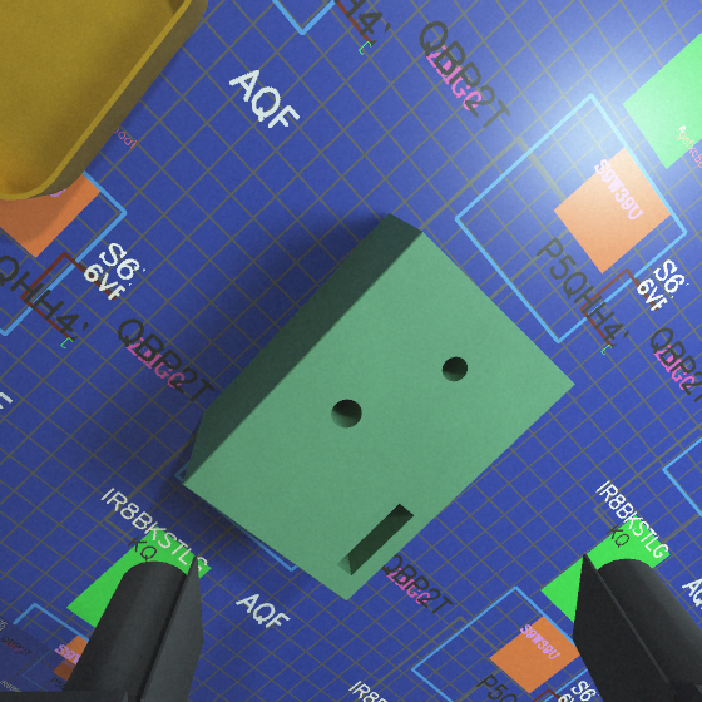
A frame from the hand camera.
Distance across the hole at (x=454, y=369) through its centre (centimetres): 1
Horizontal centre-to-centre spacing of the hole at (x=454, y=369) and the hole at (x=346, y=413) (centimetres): 5
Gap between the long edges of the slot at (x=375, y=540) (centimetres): 1
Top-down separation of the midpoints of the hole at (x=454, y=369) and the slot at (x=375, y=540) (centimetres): 8
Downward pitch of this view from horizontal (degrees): 71
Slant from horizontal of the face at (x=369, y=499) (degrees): 0
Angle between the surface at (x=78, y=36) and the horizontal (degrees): 0
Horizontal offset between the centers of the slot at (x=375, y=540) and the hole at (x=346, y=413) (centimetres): 6
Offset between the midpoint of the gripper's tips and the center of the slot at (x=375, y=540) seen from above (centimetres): 8
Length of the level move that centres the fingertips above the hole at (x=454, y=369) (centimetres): 5
